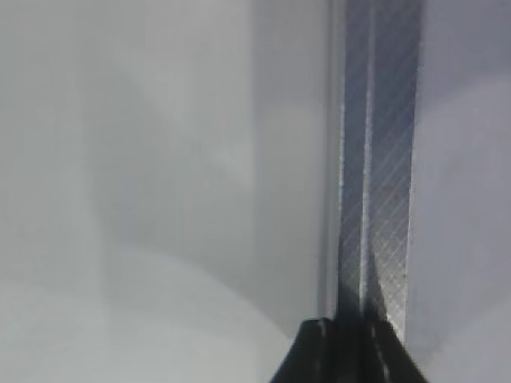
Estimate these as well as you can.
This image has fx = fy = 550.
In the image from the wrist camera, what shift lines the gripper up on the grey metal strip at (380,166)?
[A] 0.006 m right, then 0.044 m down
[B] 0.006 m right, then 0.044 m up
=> [B] 0.006 m right, then 0.044 m up
